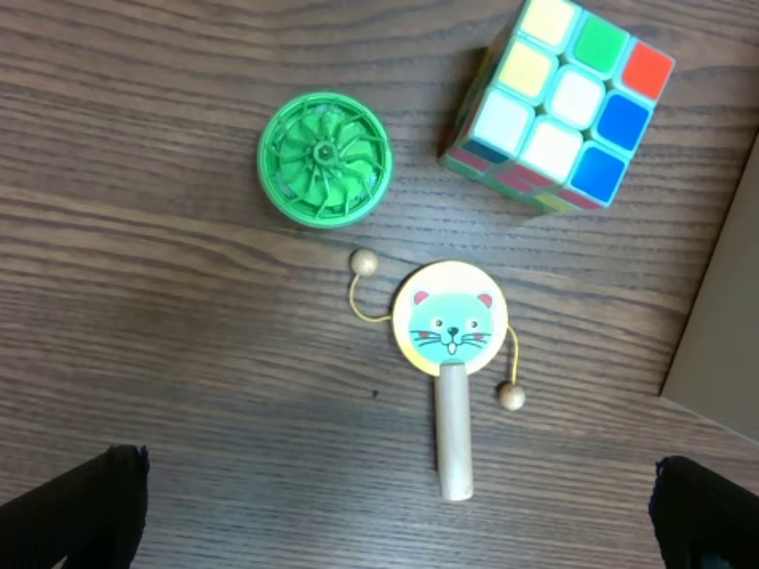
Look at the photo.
<question>In the image, to move the green toy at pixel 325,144 to the yellow disc, is the direction down or up?</question>
<answer>Down</answer>
<question>If the yellow disc stays put, which way does the green toy go to reach it, right or left?</question>
<answer>Right</answer>
<question>Toward the green toy: must the cube at pixel 555,112 shift left or right in the frame?</question>
<answer>Left</answer>
<question>Approaching the cube at pixel 555,112: gripper down or up in the image?</question>
<answer>Up</answer>
